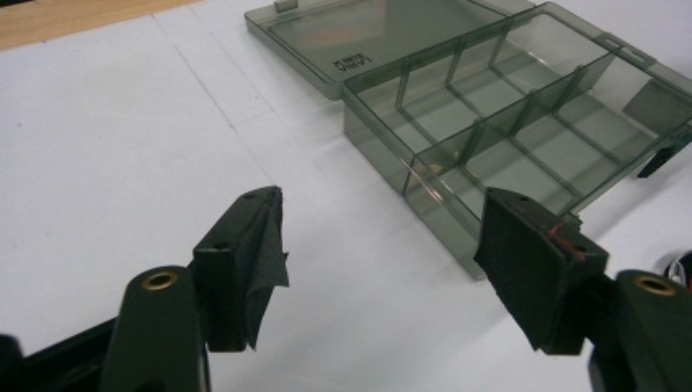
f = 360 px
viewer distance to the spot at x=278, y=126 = 0.236 m
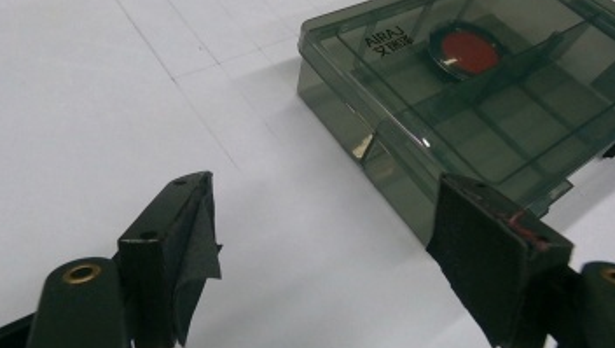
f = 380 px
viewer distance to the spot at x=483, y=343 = 0.171 m
